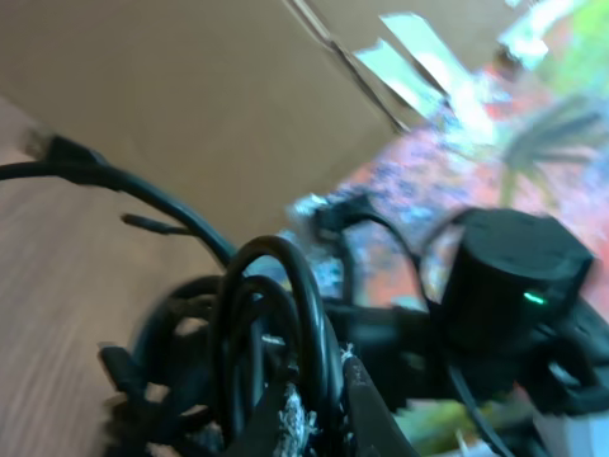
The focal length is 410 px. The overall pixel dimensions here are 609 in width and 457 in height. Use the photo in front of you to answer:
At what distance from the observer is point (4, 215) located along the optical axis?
52.9 cm

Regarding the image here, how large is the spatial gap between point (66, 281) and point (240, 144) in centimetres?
36.0

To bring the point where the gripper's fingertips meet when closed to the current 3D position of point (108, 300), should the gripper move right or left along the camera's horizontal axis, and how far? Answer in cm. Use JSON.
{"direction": "left", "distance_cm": 26.6}

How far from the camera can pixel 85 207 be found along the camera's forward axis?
0.651 metres

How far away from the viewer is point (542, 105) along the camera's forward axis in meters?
0.786

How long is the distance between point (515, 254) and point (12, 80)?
761mm

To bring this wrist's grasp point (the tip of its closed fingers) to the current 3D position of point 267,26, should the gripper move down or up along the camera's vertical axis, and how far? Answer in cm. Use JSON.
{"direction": "up", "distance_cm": 35.3}

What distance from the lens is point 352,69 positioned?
2.305 ft

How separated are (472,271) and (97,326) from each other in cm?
48.0

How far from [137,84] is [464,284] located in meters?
0.644

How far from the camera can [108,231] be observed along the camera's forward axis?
65.4 centimetres

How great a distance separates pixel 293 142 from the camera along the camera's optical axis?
0.763 metres

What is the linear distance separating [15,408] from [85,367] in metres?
0.083

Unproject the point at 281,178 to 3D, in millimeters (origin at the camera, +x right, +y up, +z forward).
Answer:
(-44, 96, 799)

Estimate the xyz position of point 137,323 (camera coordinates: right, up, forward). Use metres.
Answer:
(-0.228, -0.130, 0.579)

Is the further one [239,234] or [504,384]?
[239,234]

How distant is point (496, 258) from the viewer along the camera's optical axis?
0.643ft

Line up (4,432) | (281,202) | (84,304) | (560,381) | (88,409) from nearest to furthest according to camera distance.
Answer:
(560,381)
(4,432)
(88,409)
(84,304)
(281,202)

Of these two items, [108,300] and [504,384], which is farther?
[108,300]

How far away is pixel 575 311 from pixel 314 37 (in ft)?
1.898

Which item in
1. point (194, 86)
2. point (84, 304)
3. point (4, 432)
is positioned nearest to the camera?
point (4, 432)

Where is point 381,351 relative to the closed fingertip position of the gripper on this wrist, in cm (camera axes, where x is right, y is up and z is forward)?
(3.9, -3.6, 13.9)

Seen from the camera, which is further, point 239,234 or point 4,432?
point 239,234

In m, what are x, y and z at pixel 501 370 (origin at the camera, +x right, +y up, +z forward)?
(0.116, -0.083, 0.233)

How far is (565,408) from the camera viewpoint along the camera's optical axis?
23.0cm

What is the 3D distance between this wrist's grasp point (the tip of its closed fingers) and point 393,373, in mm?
155

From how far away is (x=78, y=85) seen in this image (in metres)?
0.674
